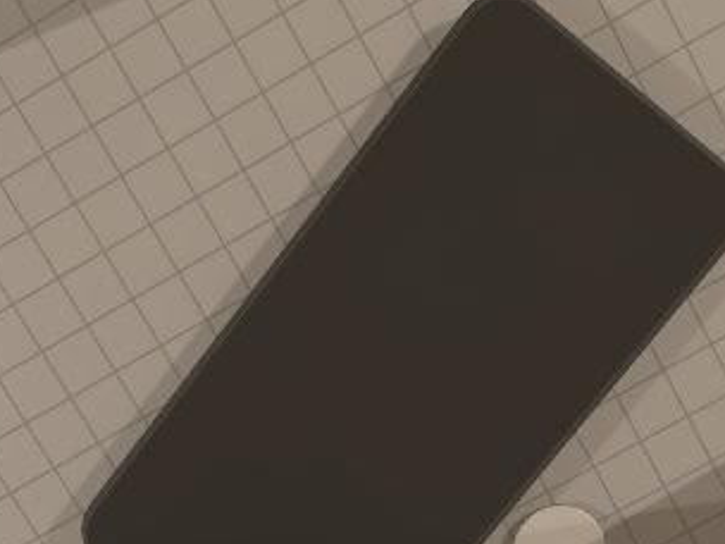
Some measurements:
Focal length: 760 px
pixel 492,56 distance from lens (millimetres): 164
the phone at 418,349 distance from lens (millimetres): 163
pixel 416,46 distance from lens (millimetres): 173
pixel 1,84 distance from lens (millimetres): 180
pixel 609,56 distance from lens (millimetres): 170
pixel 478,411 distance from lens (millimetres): 162
